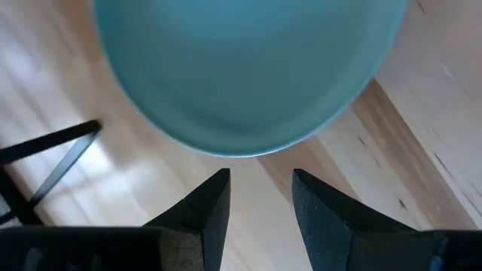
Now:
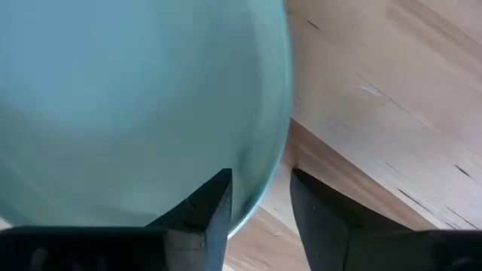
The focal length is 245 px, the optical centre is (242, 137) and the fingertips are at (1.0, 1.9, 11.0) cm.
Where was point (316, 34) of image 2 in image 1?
[423, 16]
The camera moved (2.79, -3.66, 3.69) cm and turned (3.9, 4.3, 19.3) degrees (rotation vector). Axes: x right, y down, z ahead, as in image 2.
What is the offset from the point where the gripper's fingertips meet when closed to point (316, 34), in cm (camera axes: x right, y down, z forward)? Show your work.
Match in image 1: (423, 16)
Lens distortion: small
Corrected for the turn = (423, 16) rotated by (-3.9, -4.3, -19.3) degrees = (348, -5)
Disparity in y = -5 − 34 = -39 px
Pixels from centre = -5 − 137 = -142 px
Depth = (focal length × move down − pixels from centre × move ahead) / disparity = (245 × (-3.66) − (-142) × 3.69) / (-39) = (-896.7 − (-523.98)) / (-39) = -372.72 / (-39) = 9.6 cm
Right of the camera = (x − centre x) × depth / focal length = (316 − 242) × 9.6 / 245 = 2.9 cm
Down from the camera = (y − centre y) × depth / focal length = (34 − 137) × 9.6 / 245 = -4.0 cm
From the fingertips = (right, down, depth) − fingertips = (2.9, -4.0, 9.6) − (1.0, 1.9, 11.0) = (1.9, -5.9, -1.4) cm
Between the fingers? no
